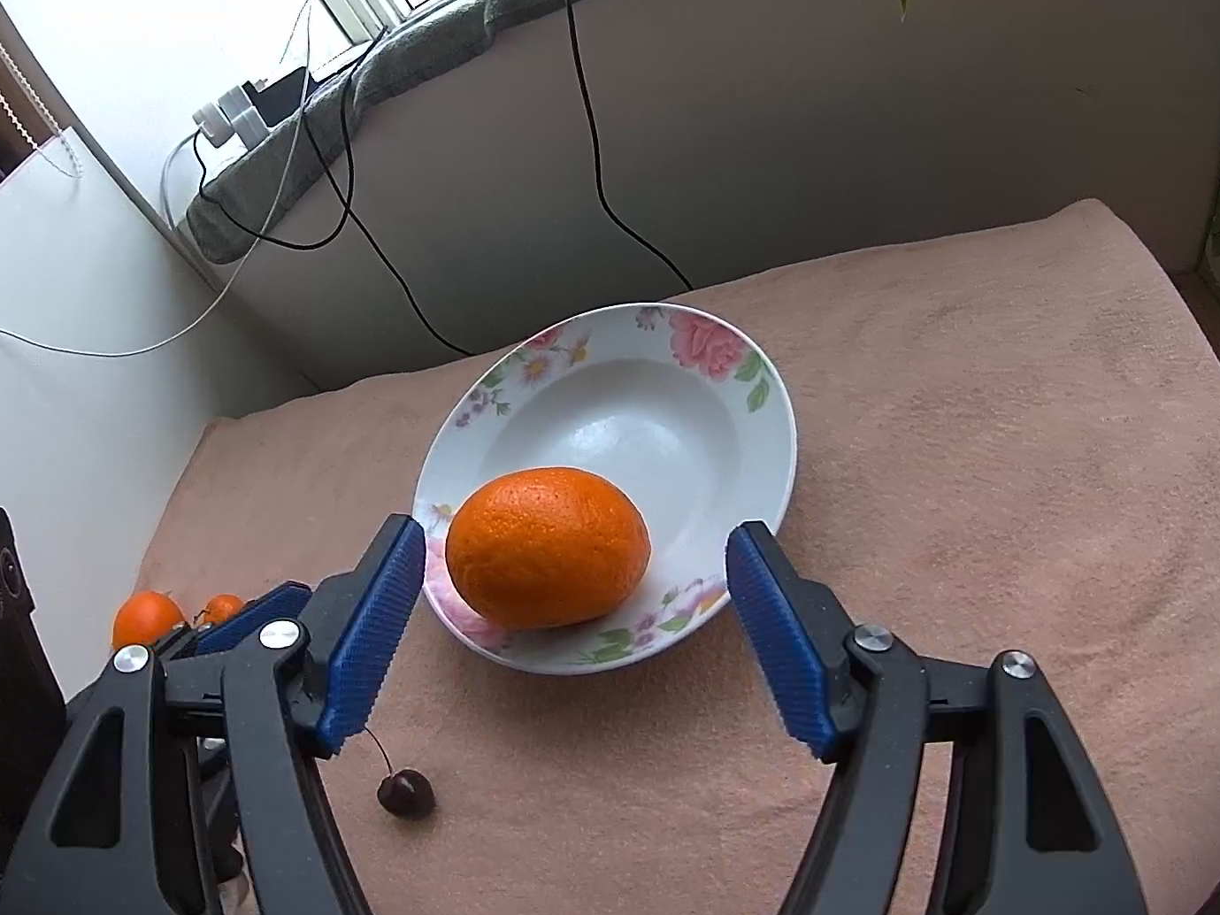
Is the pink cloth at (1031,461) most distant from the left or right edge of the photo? Left.
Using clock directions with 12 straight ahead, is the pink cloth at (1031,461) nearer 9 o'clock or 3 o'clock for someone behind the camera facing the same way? 3 o'clock.
